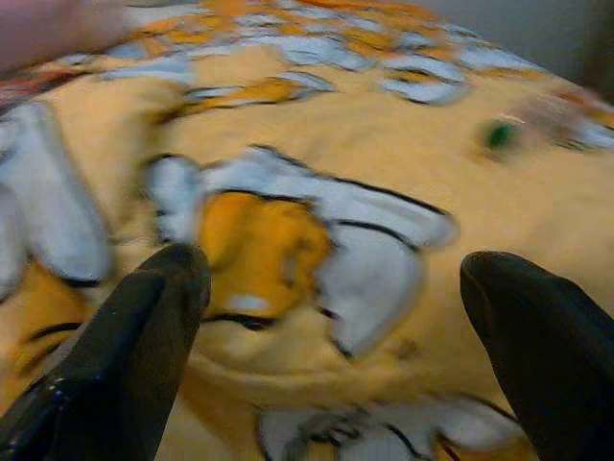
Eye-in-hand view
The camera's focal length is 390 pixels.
If I'm looking through this camera, how far away is the point at x=518, y=116? Answer in cm.
approximately 43.6 cm
How far does the point at x=60, y=189 sit from the point at x=518, y=116? Answer in cm.
approximately 45.9 cm
Taking 51 cm as the threshold, is the point at x=60, y=189 beyond it from the camera? Yes or no?
no
Does the point at x=397, y=145 or the point at x=316, y=323 sit farther from the camera?
the point at x=397, y=145
What is the depth value of the point at x=499, y=150? Answer in cm.
approximately 40.2 cm
